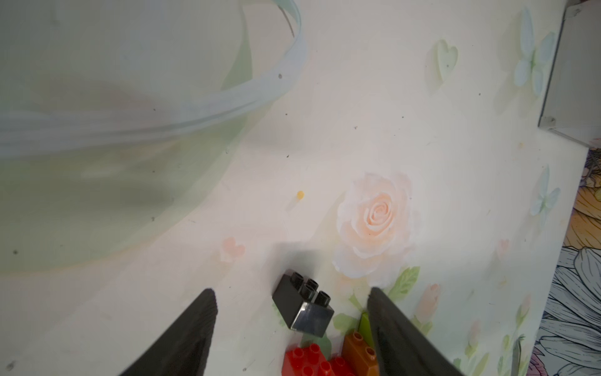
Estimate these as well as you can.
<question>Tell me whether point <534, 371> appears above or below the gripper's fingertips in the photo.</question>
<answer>Point <534, 371> appears below the gripper's fingertips in the photo.</answer>
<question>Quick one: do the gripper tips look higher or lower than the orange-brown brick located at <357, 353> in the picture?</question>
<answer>The gripper tips are higher in the picture.</answer>
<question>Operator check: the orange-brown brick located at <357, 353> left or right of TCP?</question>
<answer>Measured against the claw, the orange-brown brick located at <357, 353> lies right.</answer>
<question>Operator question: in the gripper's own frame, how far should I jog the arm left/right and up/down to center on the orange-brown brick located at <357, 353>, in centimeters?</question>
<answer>The in-plane displacement from the gripper axis to the orange-brown brick located at <357, 353> amounts to 6 centimeters to the right and 13 centimeters down.</answer>
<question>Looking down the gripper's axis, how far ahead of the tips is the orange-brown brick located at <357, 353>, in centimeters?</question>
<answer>Along the tool axis, the orange-brown brick located at <357, 353> sits beyond the tool tip by 4 centimeters.</answer>
